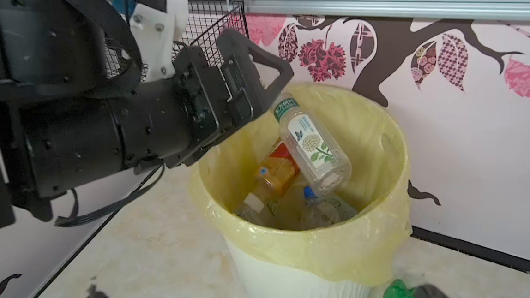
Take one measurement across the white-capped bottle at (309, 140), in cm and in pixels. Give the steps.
Real span ~ 5.6 cm
Endpoints: (290, 152), (326, 130)
Span in pixels = sqrt((326 - 290)**2 + (152 - 130)**2) = 42 px
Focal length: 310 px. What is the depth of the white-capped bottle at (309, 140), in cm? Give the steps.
Distance from the camera = focal length * real span / span in pixels = 310 * 5.6 / 42 = 41.3 cm
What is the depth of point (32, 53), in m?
0.154
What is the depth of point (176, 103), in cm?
23.3
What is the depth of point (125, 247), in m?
0.668
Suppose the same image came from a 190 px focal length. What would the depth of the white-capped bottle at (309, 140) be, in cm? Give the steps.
Distance from the camera = focal length * real span / span in pixels = 190 * 5.6 / 42 = 25.3 cm
